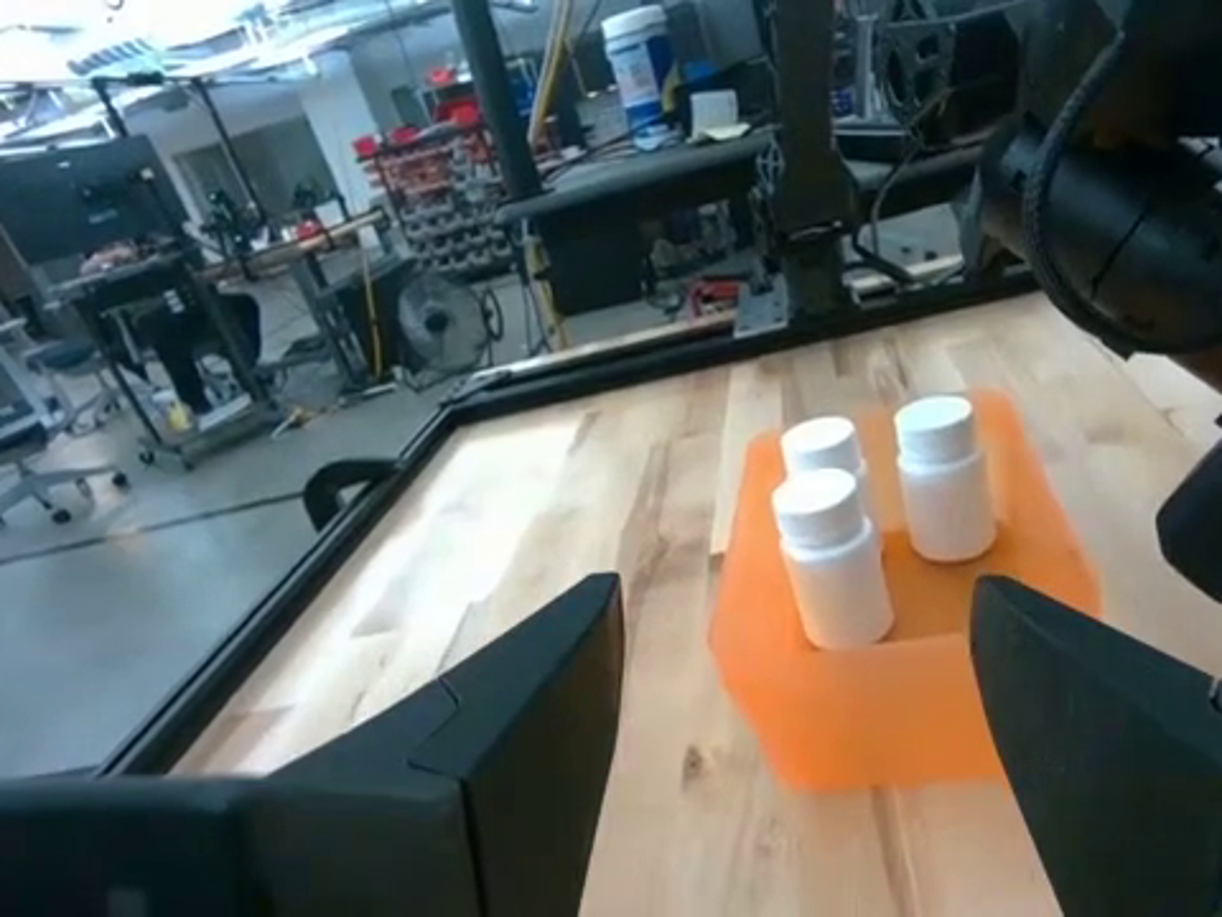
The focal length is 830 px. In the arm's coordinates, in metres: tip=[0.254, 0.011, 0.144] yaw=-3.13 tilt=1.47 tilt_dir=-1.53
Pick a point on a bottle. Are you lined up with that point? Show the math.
Bottle: pixel (948, 495)
Going straight down, the gripper lands: below the picture
Error right in the picture ≈ 0.057 m
Error up in the picture ≈ 0.222 m
Picture right, in the arm's axes = (cos(yaw), sin(yaw)) = (cos(-3.13), sin(-3.13)) = (-1.000, -0.012)
Picture up, in the arm's axes = (-sin(yaw), cos(yaw)) = (0.012, -1.000)
Move = error right × picture right + error up × picture up = 0.057 × (-1.000, -0.012) + 0.222 × (0.012, -1.000) = (-0.054, -0.223) m
Goal = tip + move = (0.254, 0.011) + (-0.054, -0.223) = (0.200, -0.212) m
Length of the move = √((-0.054)² + (-0.223)²) = 0.229 m
Lined up (within 0.02 m)? 0.229 ≥ 0.02, so no
